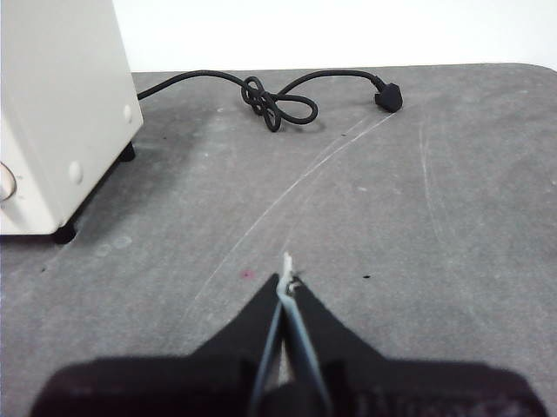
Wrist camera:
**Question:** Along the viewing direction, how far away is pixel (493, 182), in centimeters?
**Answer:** 38.3 cm.

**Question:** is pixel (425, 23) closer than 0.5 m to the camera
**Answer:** no

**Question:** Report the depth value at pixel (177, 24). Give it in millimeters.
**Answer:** Roughly 680 mm from the viewpoint.

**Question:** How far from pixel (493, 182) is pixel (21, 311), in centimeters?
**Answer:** roughly 41.0 cm

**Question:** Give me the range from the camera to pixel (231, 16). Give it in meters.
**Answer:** It's about 0.671 m away.

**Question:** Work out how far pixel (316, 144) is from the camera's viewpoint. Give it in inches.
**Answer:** It's 18.3 in away.

